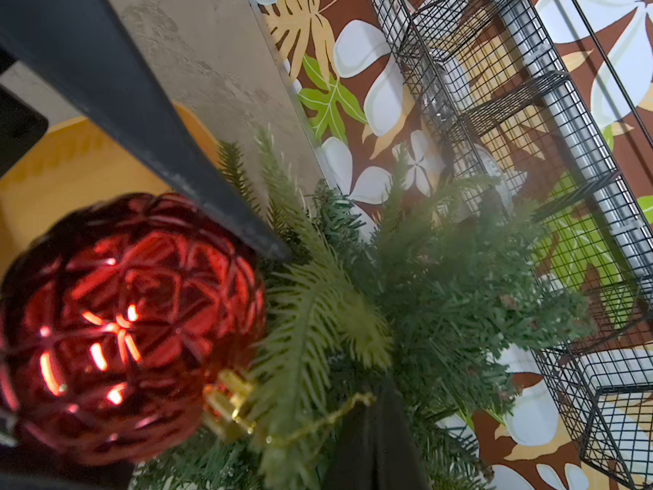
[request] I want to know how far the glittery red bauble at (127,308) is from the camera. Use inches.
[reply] 2.7 in
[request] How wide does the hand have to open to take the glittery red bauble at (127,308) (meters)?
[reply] 0.042 m
